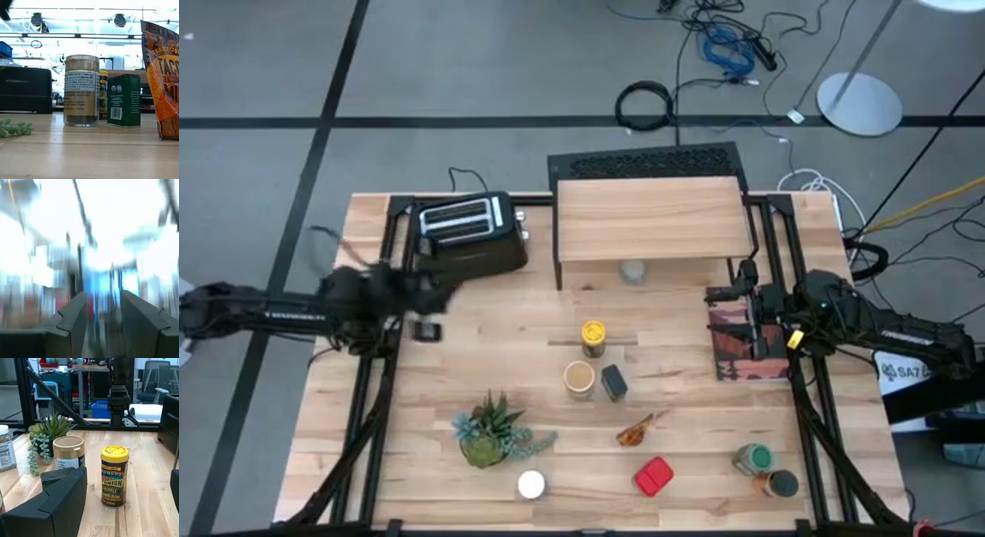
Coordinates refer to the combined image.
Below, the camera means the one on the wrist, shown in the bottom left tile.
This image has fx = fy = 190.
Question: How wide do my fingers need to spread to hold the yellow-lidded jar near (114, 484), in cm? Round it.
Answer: 4 centimeters.

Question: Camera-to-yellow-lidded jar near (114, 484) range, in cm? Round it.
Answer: 33 centimeters.

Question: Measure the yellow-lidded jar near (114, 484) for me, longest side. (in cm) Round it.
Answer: 11 centimeters.

